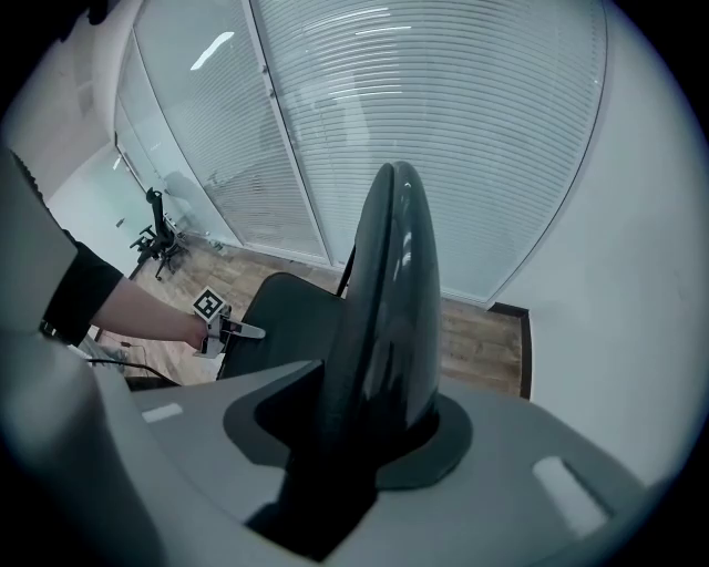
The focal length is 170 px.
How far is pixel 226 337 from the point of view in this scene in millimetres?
342

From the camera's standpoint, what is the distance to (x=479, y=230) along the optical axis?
2.040ft

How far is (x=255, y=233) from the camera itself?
1.36 metres

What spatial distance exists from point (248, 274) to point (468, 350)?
1.83 m

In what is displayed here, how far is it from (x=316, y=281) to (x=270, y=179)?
2.495ft

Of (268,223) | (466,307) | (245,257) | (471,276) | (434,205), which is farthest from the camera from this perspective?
(245,257)

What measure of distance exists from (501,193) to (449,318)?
2.502 feet

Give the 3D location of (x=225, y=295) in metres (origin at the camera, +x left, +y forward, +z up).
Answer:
(1.200, 1.316, -0.145)

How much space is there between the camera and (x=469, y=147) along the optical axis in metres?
0.41

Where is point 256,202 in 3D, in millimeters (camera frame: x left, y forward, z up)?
(699, 1020, 547)

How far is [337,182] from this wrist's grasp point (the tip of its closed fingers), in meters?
0.79

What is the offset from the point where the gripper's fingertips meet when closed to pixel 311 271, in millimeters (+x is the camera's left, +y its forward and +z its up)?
(346, 1219, 115)

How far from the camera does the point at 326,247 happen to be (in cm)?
111.9

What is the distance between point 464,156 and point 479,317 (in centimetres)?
94.1

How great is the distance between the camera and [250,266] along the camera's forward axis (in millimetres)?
1474

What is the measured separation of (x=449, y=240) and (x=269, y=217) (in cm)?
117.2

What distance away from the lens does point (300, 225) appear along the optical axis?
106.1cm

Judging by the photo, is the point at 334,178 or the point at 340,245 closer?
the point at 334,178

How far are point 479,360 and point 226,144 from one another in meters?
1.97

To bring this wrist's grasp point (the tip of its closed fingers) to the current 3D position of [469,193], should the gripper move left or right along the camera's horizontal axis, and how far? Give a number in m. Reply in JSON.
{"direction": "right", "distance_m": 0.440}

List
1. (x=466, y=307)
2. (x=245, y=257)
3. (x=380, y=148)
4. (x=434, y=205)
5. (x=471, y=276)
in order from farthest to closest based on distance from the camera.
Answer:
(x=245, y=257) → (x=466, y=307) → (x=471, y=276) → (x=434, y=205) → (x=380, y=148)

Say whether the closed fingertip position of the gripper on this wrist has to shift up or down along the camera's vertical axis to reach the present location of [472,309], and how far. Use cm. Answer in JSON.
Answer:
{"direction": "down", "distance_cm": 14.7}

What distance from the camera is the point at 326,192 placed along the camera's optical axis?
77.9 cm

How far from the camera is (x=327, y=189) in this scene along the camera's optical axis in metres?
0.77

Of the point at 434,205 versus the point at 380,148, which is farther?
the point at 434,205

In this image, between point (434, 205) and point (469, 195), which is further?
point (434, 205)

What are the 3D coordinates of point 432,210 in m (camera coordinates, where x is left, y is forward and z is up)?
(-0.329, 0.649, 0.293)
